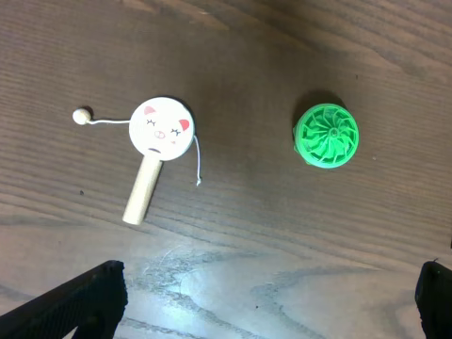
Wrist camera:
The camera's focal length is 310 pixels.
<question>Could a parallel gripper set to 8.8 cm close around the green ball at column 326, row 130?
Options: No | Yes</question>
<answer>Yes</answer>
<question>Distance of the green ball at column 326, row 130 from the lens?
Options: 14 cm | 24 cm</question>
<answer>24 cm</answer>
